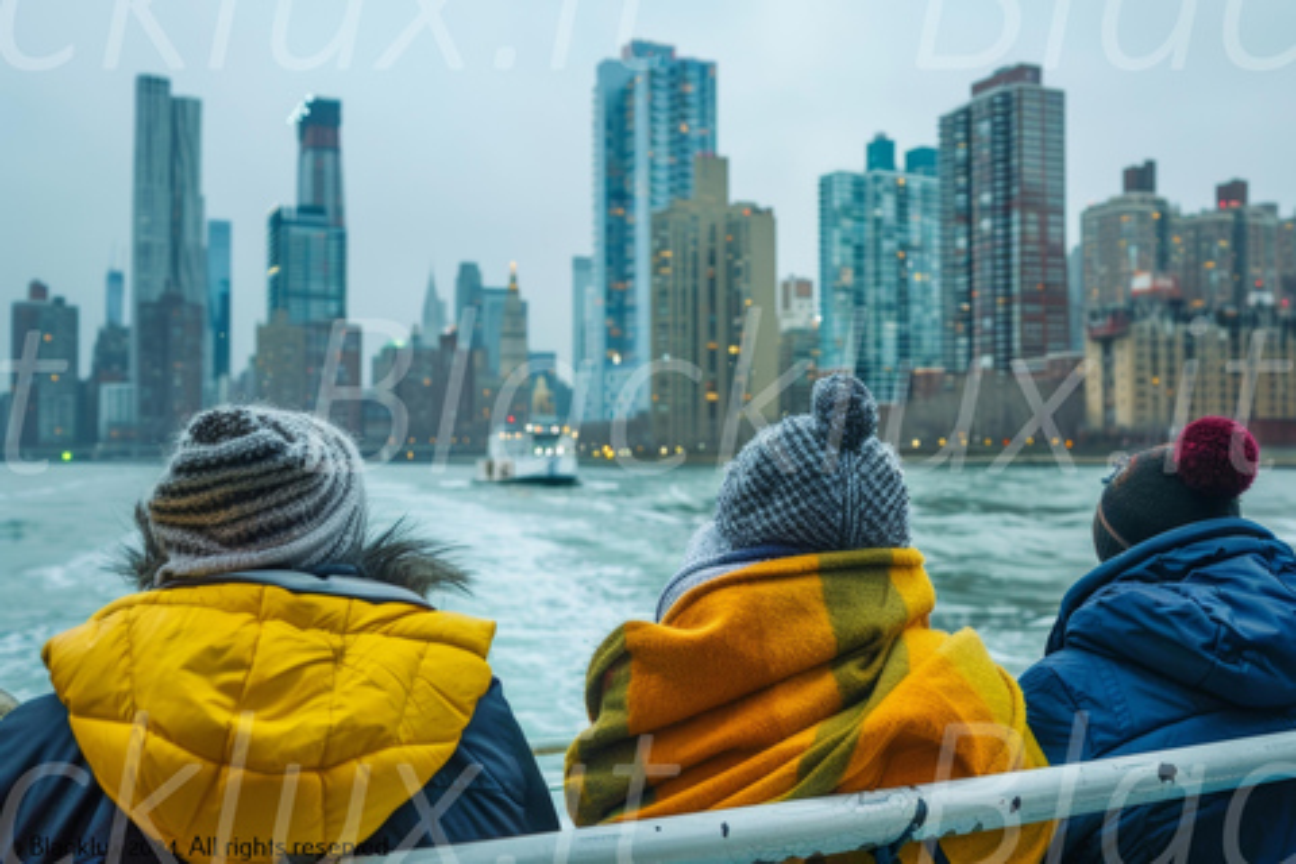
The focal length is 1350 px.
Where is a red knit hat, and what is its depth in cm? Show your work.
Location: (1178, 484)
Edge pixels: (1094, 535), (1254, 438)
Span in the image = √((1254 − 1094)² + (535 − 438)²) = 187 px
Actual span ≈ 24.9 cm
Distance = focal length × actual span / span in the image = 1350 × 24.9 / 187 = 179.8 cm
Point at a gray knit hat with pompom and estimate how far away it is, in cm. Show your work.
Location: (805, 490)
Edge pixels: (660, 603), (878, 441)
Span in the image = √((878 − 660)² + (603 − 441)²) = 272 px
Actual span ≈ 31.3 cm
Distance = focal length × actual span / span in the image = 1350 × 31.3 / 272 = 155.3 cm
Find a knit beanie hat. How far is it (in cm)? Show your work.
Location: (257, 495)
Edge pixels: (149, 514), (360, 473)
Span in the image = √((360 − 149)² + (514 − 473)²) = 215 px
Actual span ≈ 23.8 cm
Distance = focal length × actual span / span in the image = 1350 × 23.8 / 215 = 149.4 cm
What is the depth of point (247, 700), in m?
1.372
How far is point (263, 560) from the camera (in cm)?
147.9
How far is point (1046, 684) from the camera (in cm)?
166.5
